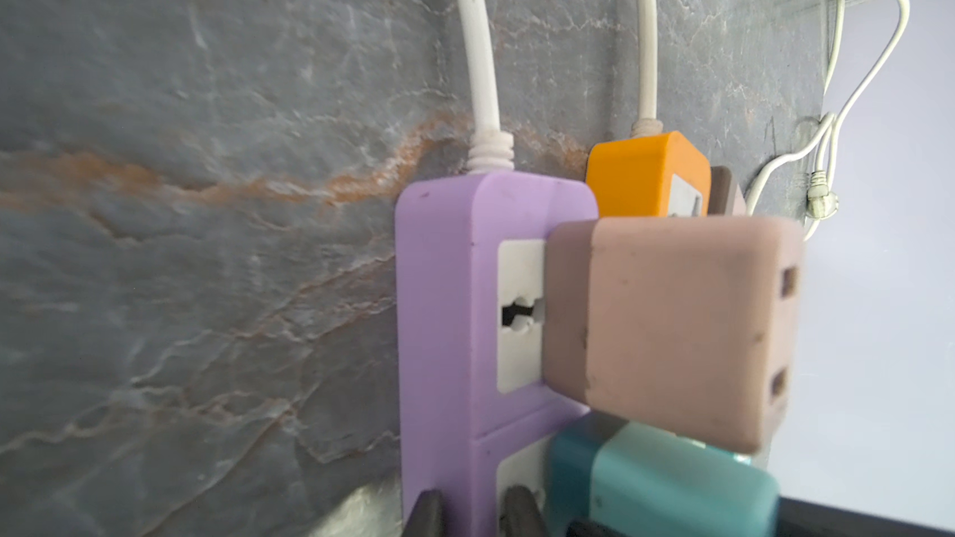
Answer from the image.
With y measured upward from the image's bottom edge, which of the beige plug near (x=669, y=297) or the purple power strip comes first when sorting by y descending?
The beige plug
If every pixel's x is replaced by image width minus x, does the purple power strip then sit to the left or right of the beige plug?
Right
If the beige plug were nudged slightly to the left from the camera's view, would the beige plug and the purple power strip end up further apart or closer together?
Closer together
